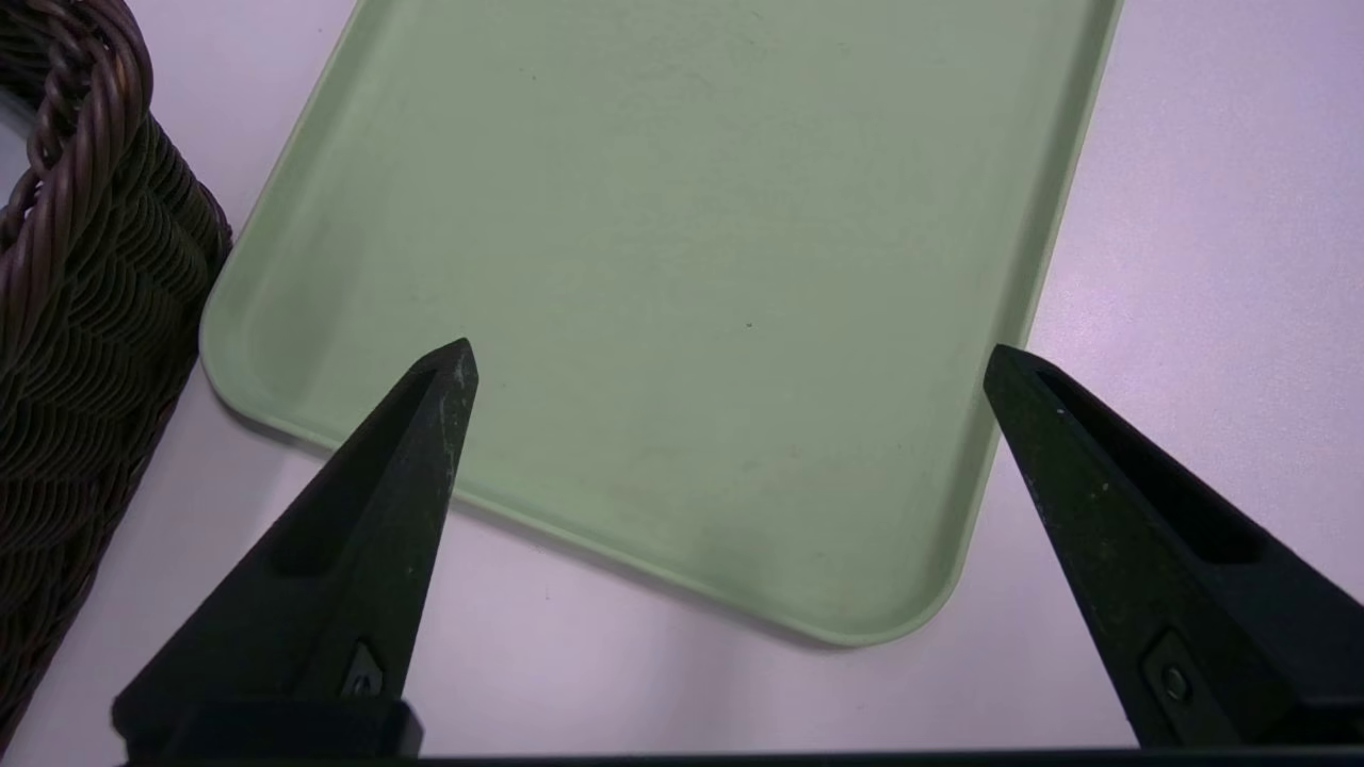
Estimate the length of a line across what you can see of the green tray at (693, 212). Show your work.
Actual span: about 27.4 cm
Edge pixels: (295, 128), (1028, 337)
Span in the image = sqrt((1028 - 295)^2 + (337 - 128)^2) = 762 px
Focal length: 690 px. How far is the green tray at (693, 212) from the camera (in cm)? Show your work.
Depth = focal length * actual span / span in the image = 690 * 27.4 / 762 = 24.8 cm
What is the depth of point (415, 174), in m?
0.26
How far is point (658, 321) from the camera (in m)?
0.24
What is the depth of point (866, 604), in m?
0.22
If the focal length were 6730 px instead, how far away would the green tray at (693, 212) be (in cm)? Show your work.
Depth = focal length * actual span / span in the image = 6730 * 27.4 / 762 = 242.0 cm
